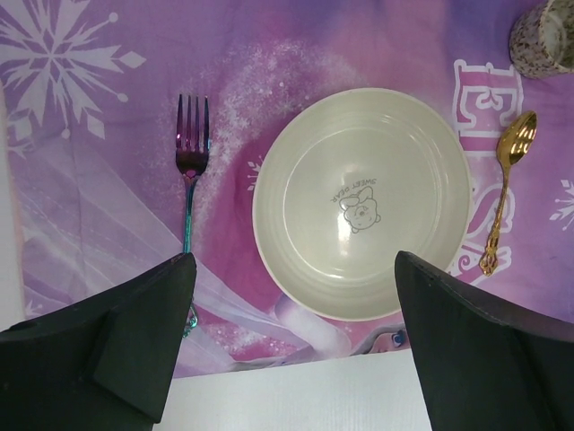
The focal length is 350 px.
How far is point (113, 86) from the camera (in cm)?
26.7
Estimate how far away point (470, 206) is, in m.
0.326
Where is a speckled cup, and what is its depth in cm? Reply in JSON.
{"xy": [543, 33], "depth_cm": 30.1}
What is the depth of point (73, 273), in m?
0.278
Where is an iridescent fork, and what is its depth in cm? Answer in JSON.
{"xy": [192, 156], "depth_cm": 28.4}
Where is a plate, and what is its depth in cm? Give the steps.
Location: (363, 180)
Edges: (273, 278), (448, 126)
Apparent size = √((448 − 273)² + (278 − 126)²) = 232 px
Actual size ≈ 19.9 cm
Depth = focal length × actual size ÷ apparent size = 350 × 19.9 ÷ 232 = 30.0 cm
